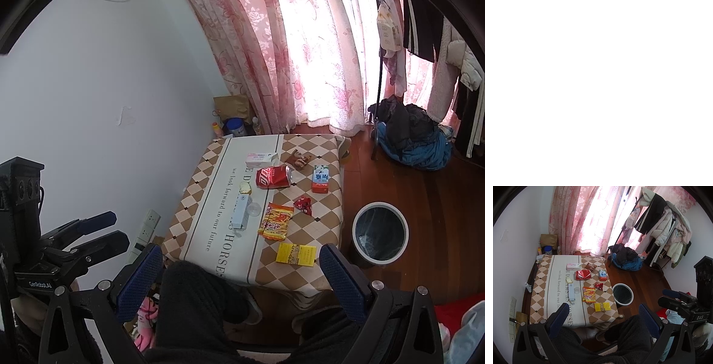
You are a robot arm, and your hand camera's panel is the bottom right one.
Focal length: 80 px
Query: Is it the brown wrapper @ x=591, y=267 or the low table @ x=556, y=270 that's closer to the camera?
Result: The low table.
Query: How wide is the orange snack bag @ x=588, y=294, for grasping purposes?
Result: Approx. 7.2 centimetres.
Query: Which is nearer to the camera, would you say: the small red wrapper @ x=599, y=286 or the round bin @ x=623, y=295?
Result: The small red wrapper.
